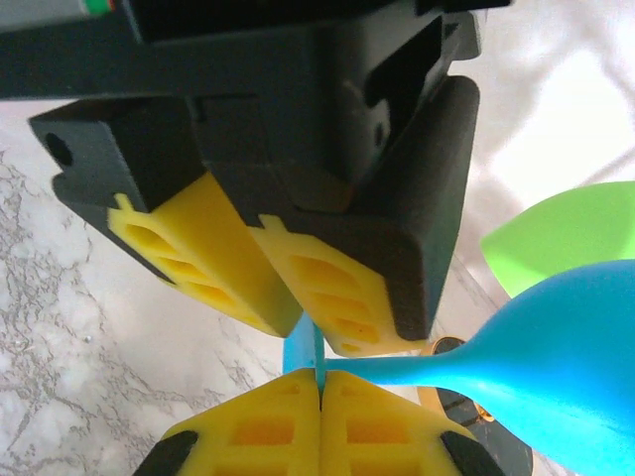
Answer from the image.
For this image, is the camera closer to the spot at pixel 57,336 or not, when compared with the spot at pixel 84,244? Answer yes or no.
Yes
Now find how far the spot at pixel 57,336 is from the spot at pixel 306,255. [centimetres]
21.5 cm
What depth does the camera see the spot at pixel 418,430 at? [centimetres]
6.5 cm
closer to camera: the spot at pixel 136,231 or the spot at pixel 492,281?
The spot at pixel 136,231
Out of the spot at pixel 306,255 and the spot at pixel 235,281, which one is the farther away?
The spot at pixel 235,281
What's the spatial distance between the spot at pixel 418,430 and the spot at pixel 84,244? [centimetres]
25.4 cm
